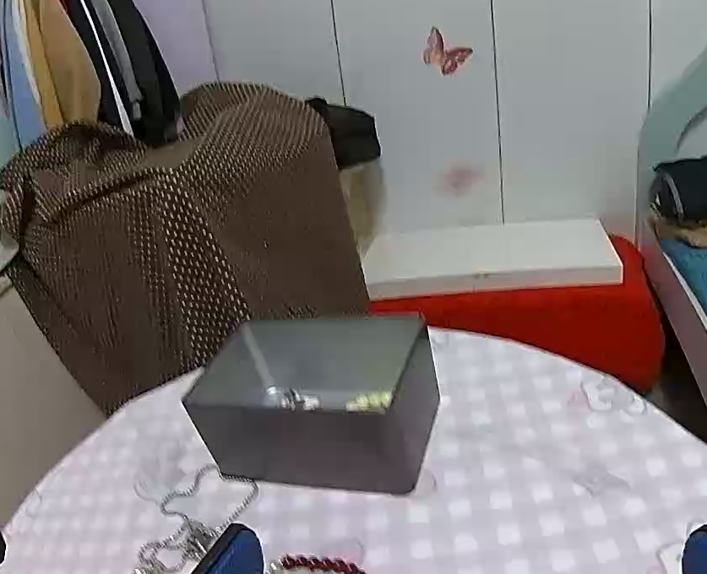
Of the point at column 153, row 422 and the point at column 576, row 495, the camera is farther from the point at column 153, row 422.
The Euclidean distance from the point at column 153, row 422 to the point at column 641, row 386 measures 118.1cm.
Between the point at column 636, row 50 and the point at column 546, row 401, the distance is 118.2cm.
The scene depth at the point at column 636, row 50 is 109.8cm.
The z-distance from the camera to the point at column 641, row 386 is 116.7cm.
Out of the point at column 483, row 318 and the point at column 546, row 401, closest to the camera is the point at column 546, row 401.
